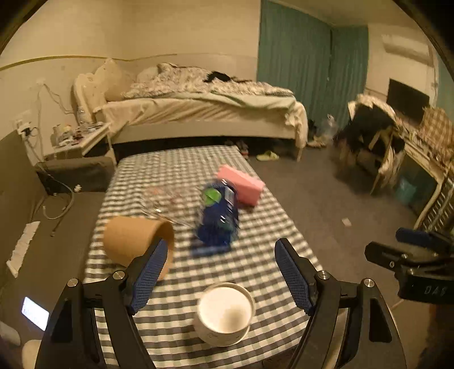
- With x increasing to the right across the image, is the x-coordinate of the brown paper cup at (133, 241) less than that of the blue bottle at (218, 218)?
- yes
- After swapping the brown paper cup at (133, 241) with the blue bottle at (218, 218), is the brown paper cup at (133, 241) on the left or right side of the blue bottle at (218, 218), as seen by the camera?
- right
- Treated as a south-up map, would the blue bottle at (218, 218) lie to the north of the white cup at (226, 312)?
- no
